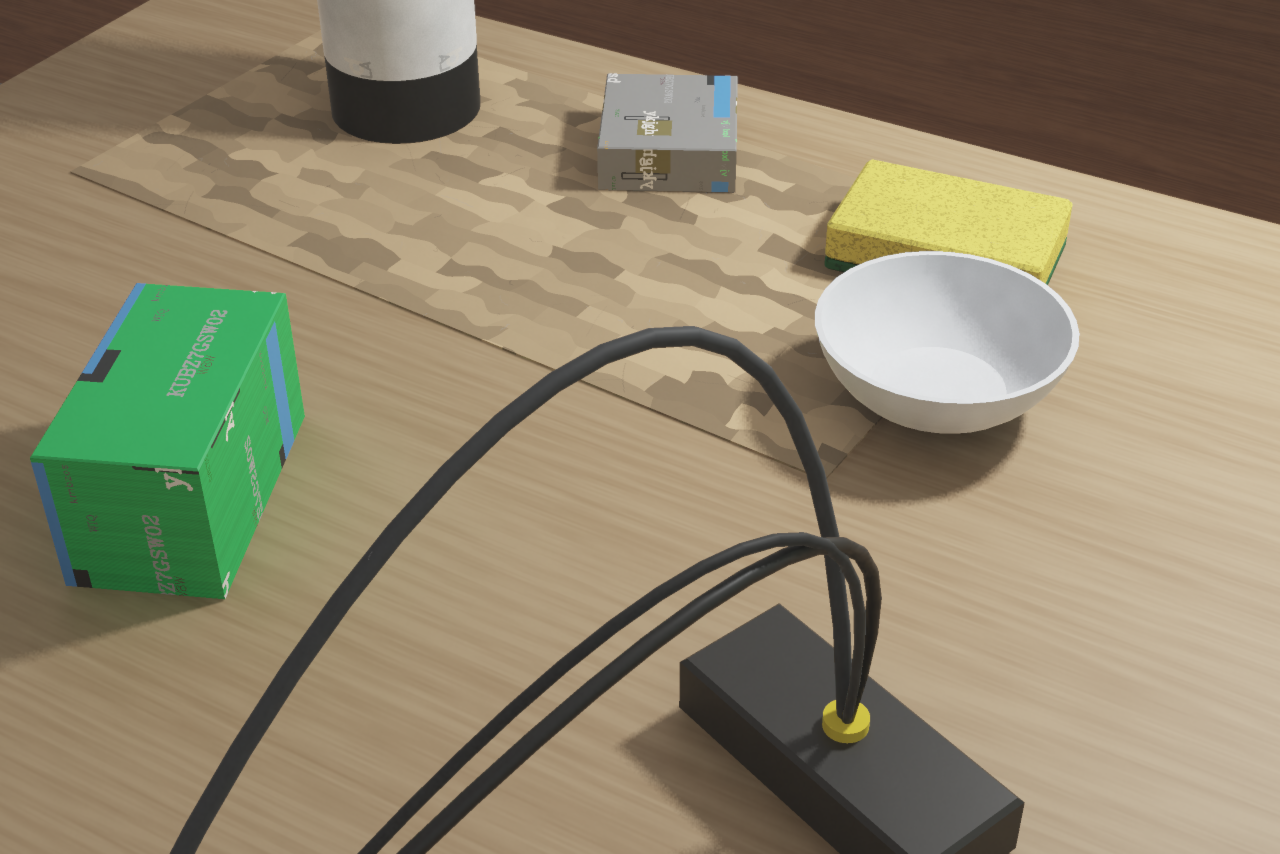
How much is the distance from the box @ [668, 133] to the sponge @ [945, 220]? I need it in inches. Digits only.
6.5
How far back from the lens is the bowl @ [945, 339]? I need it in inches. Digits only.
34.1
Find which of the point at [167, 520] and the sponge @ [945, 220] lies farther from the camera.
sponge @ [945, 220]
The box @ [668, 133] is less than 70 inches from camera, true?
yes
